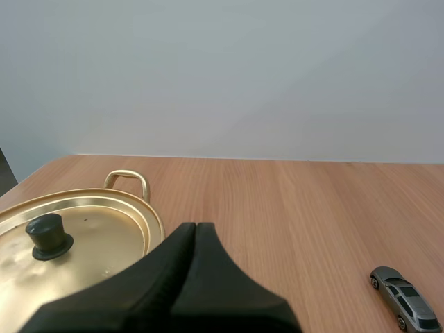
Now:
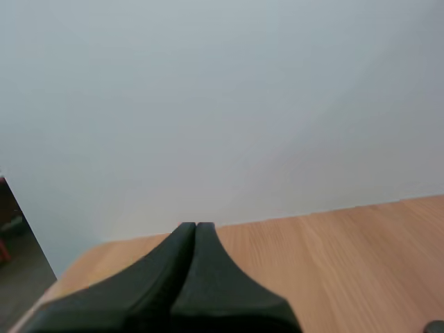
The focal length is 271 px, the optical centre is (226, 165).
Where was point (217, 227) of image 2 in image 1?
[193, 158]
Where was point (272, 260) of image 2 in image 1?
[244, 197]
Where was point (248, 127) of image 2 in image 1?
[245, 58]
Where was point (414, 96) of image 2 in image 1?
[422, 58]
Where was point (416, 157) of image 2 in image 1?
[403, 124]
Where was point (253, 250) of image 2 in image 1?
[226, 185]
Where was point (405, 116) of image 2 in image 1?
[406, 78]
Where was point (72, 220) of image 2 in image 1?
[37, 126]
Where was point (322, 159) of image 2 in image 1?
[313, 107]
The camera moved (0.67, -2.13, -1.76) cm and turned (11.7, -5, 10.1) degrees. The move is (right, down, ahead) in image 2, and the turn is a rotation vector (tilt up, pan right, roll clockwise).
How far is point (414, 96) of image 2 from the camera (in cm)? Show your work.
Same point in image 1: (422, 58)
Lens distortion: small
With the camera's turn undone = (422, 58) rotated by (-11.7, 5, -10.1) degrees = (427, 79)
Shift in y = 79 - 96 = -17 px
Pixels from centre = 79 - 165 = -86 px
Depth = (focal length × move down - pixels from centre × move ahead) / shift = (271 × (-2.13) - (-86) × (-1.76)) / (-17) = (-577.23 - 151.36) / (-17) = -728.59 / (-17) = 42.9 cm
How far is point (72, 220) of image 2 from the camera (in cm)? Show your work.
Same point in image 1: (37, 126)
Lens distortion: small
With the camera's turn undone = (37, 126) rotated by (-11.7, 5, -10.1) degrees = (71, 212)
Shift in y = 212 - 220 = -8 px, too small to triangulate
Estimated depth ≈ 53.5 cm
